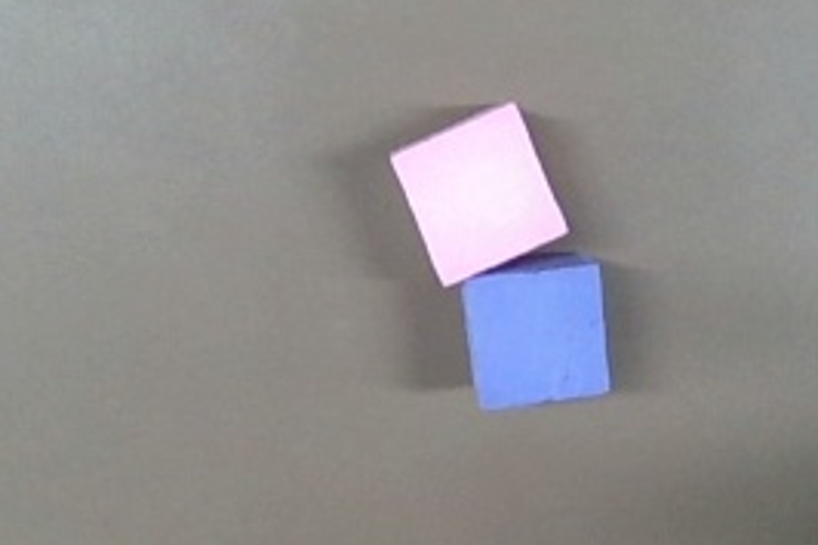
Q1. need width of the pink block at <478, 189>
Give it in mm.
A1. 57 millimeters

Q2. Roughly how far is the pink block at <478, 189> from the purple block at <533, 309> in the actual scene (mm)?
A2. 58 millimeters

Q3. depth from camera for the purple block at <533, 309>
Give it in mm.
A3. 527 millimeters

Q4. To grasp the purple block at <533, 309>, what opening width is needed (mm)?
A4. 61 millimeters

